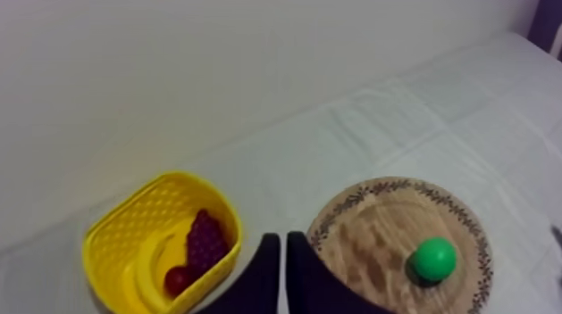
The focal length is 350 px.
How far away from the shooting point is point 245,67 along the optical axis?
0.61 m

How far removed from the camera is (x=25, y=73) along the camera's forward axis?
0.40 metres

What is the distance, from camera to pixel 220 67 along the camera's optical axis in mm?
585

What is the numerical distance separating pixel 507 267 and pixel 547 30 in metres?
1.12

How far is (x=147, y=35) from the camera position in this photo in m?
0.48

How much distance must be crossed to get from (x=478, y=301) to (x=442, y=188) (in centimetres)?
22.1

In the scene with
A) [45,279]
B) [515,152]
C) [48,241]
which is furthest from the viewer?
[515,152]

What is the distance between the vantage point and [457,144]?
66.9 centimetres

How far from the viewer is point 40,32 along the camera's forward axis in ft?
1.25

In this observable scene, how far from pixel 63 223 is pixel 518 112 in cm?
107.8

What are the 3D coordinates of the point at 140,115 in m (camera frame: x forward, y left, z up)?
(0.559, 0.241, 0.072)

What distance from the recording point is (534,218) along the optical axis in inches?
20.89

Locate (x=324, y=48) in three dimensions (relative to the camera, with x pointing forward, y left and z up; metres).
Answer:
(0.674, -0.089, 0.220)

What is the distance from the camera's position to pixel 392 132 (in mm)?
699

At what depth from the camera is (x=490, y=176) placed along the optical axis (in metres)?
0.61

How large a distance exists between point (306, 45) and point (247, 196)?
311mm

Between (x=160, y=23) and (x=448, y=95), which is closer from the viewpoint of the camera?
(x=160, y=23)

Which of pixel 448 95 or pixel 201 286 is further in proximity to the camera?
pixel 448 95

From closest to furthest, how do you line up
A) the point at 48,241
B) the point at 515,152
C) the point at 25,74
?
the point at 25,74 < the point at 48,241 < the point at 515,152

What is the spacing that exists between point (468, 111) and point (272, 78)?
1.542 feet

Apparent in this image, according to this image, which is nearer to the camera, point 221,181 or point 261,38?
point 261,38

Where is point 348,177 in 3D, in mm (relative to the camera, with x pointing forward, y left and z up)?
(630, -125, -39)

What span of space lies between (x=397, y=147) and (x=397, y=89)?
19.2 cm
